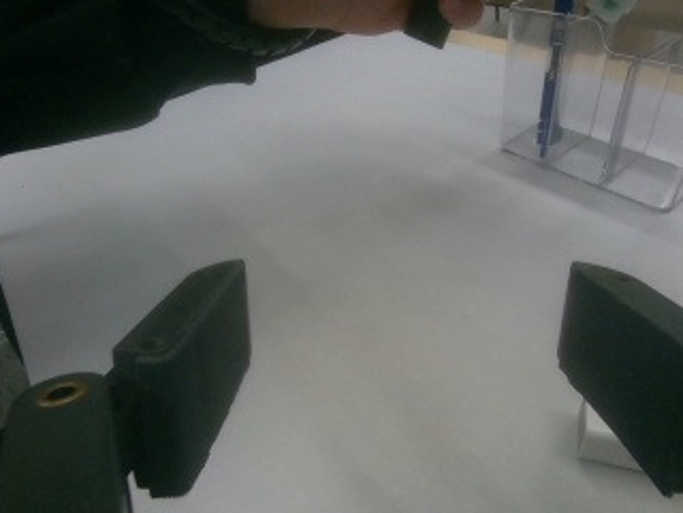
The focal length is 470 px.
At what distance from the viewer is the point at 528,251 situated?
0.264 metres

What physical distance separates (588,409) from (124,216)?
1.050 ft

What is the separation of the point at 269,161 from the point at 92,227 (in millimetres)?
140

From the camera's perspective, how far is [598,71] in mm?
260

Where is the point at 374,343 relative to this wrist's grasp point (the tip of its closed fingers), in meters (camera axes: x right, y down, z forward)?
(0.003, 0.036, 0.118)

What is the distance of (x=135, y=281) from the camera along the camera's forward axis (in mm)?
290

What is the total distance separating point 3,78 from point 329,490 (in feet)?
0.779

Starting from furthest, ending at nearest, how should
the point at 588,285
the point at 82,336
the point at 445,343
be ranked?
1. the point at 82,336
2. the point at 445,343
3. the point at 588,285

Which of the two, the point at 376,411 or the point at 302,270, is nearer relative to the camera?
the point at 376,411

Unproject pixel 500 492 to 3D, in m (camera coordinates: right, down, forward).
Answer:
(0.059, 0.088, 0.169)

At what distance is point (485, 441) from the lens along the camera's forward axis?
0.184 metres

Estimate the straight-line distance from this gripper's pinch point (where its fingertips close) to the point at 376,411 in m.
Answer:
0.108

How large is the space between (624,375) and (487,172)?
0.269m

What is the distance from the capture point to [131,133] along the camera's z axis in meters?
0.457

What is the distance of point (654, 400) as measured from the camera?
0.237ft

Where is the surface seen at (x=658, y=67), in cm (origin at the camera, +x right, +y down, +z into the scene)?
(16.6, -9.9, 23.4)

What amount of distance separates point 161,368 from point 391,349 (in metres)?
0.170

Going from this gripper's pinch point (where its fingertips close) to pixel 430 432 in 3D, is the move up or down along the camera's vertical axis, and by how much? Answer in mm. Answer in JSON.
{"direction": "down", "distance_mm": 67}

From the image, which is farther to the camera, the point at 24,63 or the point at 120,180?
the point at 120,180

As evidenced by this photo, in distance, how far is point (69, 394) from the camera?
0.064m

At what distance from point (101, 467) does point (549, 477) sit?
0.170 m

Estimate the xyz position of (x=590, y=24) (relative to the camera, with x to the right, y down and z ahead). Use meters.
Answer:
(0.139, -0.129, 0.251)

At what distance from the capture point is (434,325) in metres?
0.233

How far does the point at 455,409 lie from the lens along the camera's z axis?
19.7 centimetres

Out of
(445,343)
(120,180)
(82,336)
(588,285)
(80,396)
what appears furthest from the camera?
(120,180)

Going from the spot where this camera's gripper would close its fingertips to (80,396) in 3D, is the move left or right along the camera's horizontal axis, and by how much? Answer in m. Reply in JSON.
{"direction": "left", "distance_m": 0.049}

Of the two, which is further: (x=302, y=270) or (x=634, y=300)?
(x=302, y=270)
